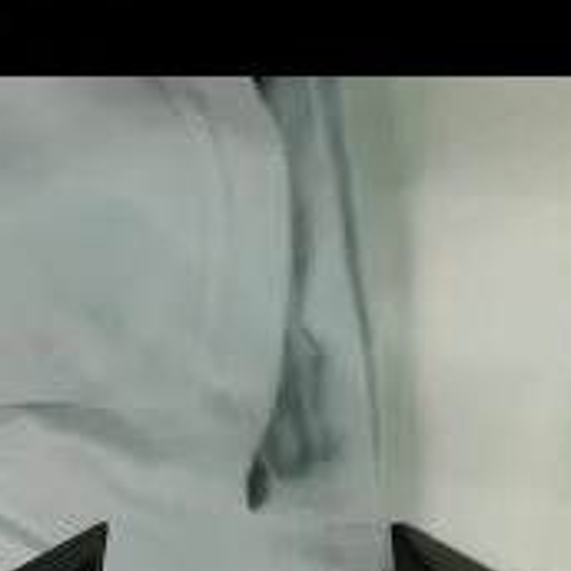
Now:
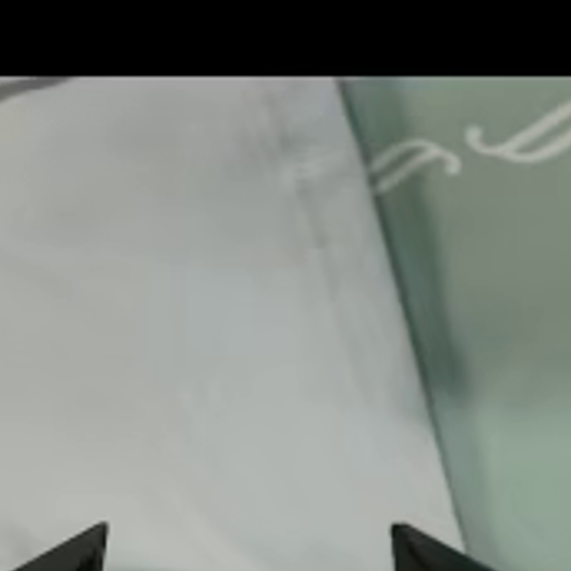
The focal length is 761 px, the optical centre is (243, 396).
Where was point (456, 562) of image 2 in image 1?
on the gripper
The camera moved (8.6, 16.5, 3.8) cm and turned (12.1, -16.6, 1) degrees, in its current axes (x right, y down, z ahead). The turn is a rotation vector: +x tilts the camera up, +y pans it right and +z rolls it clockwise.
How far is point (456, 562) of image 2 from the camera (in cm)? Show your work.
Match in image 1: it moves with the camera, so can't triangulate
Depth ~ 16.6 cm
